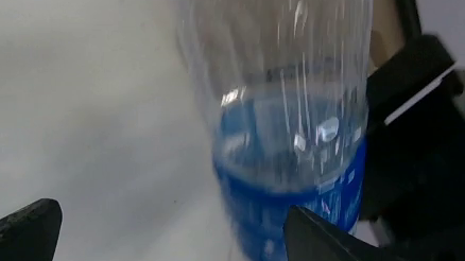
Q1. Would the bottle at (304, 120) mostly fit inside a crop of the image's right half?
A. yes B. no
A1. A

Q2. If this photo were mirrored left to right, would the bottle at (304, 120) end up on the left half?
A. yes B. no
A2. A

